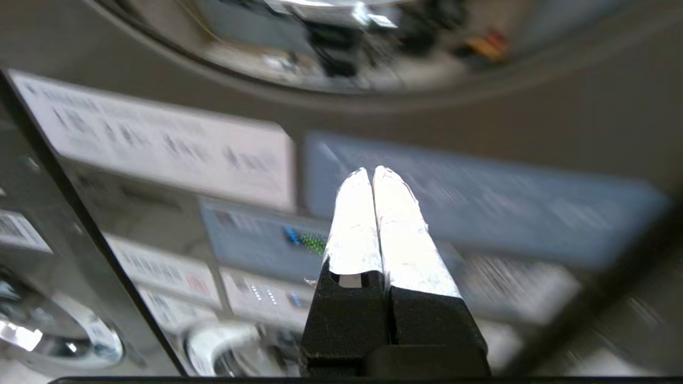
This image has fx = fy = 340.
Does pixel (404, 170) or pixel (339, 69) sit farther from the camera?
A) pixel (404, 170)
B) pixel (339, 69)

A

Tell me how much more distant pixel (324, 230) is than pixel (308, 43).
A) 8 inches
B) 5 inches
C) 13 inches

B

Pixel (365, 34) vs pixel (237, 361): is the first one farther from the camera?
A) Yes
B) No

B

